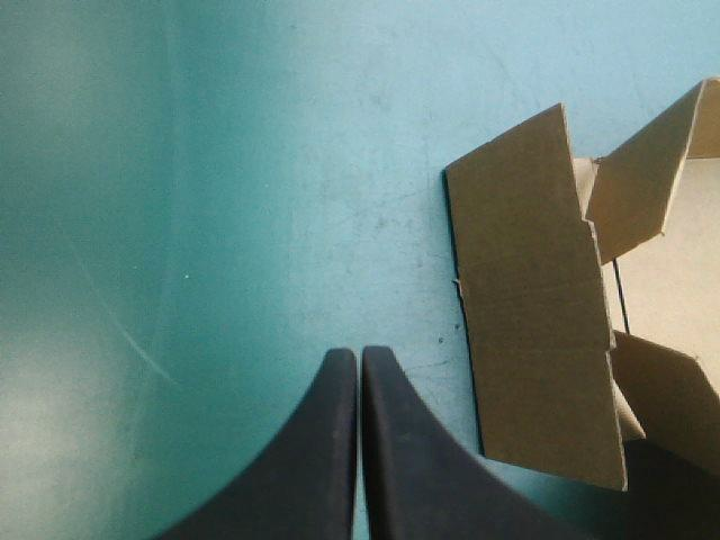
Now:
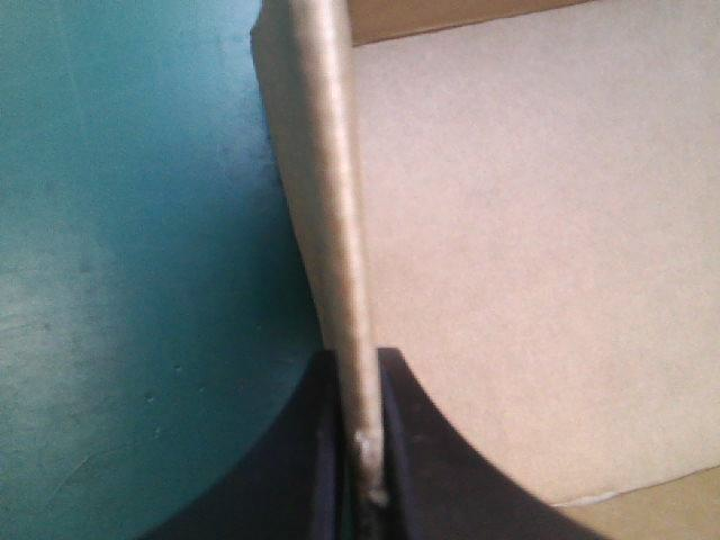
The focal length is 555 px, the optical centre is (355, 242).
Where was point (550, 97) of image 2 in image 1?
[673, 228]
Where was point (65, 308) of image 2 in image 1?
[423, 295]
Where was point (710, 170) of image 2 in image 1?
out of view
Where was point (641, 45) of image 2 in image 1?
[717, 211]
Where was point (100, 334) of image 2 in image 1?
[437, 312]
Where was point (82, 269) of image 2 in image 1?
[433, 276]
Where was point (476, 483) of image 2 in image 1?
on the gripper
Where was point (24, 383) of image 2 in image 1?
[397, 330]
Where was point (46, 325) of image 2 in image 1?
[412, 302]
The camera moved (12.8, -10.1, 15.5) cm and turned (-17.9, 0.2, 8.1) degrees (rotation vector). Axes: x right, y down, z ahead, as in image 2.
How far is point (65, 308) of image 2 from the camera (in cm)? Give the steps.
In image 1: (423, 295)
Lens distortion: small
With the camera's turn undone = (423, 295) rotated by (17.9, -0.2, -8.1) degrees = (417, 110)
Parallax in x = 417 - 65 = 352 px
Pixels from centre = 417 - 355 = 62 px
Depth = (focal length * move right - pixels from centre * move ahead) / parallax = (555 * 12.8 - 62 * 15.5) / 352 = (7104 - 961) / 352 = 6143 / 352 = 17.5 cm
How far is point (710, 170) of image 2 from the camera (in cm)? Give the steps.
In image 1: out of view, so can't triangulate
Depth by eye ≈ 19.5 cm
